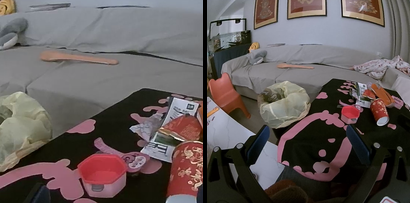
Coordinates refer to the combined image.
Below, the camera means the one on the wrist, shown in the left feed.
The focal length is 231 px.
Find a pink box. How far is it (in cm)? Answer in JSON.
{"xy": [102, 174], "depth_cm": 32.5}
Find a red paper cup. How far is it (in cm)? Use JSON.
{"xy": [191, 174], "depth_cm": 25.8}
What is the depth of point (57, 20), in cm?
144.5
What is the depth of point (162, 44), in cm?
118.3
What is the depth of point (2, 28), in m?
1.571
